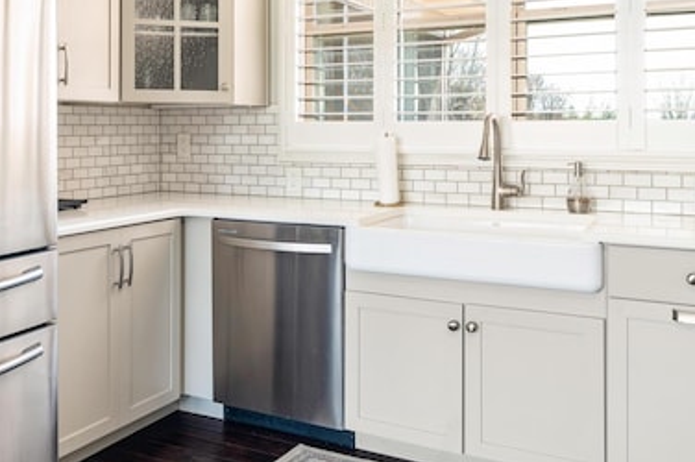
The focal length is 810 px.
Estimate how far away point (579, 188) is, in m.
3.133
